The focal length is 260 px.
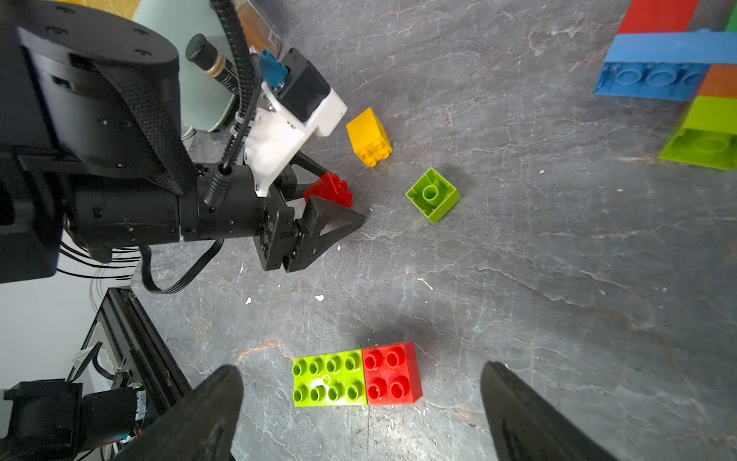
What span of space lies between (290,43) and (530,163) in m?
0.43

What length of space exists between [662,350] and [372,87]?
0.33 metres

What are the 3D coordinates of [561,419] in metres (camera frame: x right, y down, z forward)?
(0.052, 0.046, 0.067)

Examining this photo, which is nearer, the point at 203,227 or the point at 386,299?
the point at 203,227

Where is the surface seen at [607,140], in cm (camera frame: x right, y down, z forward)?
(17.8, -6.0, 18.6)

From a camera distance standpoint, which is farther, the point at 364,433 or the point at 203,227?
the point at 364,433

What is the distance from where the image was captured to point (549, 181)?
0.647 feet

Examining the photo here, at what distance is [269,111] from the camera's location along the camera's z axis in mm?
180

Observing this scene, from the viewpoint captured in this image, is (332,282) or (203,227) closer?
(203,227)

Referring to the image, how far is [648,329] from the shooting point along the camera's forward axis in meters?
0.15

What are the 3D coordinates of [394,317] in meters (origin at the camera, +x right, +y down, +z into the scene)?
(0.030, 0.074, 0.231)

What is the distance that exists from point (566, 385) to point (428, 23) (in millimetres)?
348

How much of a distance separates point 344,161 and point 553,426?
0.936 feet

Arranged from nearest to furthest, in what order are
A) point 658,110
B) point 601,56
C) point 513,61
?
1. point 658,110
2. point 601,56
3. point 513,61

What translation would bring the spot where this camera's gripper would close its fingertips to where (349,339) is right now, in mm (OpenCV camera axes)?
(-12, 48, 153)

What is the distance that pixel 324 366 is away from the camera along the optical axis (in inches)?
7.46

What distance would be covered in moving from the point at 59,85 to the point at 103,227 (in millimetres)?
73

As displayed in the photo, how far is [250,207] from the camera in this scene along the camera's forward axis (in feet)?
0.65

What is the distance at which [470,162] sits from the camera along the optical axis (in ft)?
0.76

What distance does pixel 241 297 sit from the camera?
1.123ft

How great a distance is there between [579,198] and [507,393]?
168mm

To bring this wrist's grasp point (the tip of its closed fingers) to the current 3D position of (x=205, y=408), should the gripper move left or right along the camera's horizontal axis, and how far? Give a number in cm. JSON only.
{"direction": "left", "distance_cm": 4.6}

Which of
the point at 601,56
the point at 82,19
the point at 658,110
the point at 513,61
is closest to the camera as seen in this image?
the point at 82,19

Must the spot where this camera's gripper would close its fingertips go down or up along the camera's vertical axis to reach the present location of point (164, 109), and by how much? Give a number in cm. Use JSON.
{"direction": "up", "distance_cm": 10.8}

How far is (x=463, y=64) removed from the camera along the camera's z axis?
0.860ft

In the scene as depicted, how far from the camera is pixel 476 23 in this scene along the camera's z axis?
0.875 ft

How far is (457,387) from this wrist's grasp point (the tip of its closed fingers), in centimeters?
13.5
